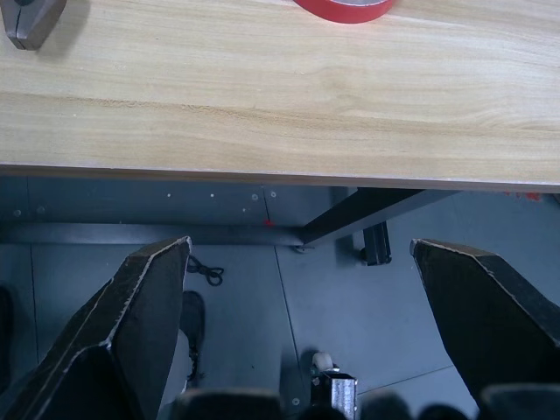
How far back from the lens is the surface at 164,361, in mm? 77 mm
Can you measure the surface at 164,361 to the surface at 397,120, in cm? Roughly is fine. 18 cm
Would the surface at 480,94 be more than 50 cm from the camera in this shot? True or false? False
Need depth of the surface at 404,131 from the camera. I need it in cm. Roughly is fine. 20 cm
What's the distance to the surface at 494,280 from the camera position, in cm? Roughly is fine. 7 cm
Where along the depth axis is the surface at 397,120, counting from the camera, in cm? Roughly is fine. 20 cm
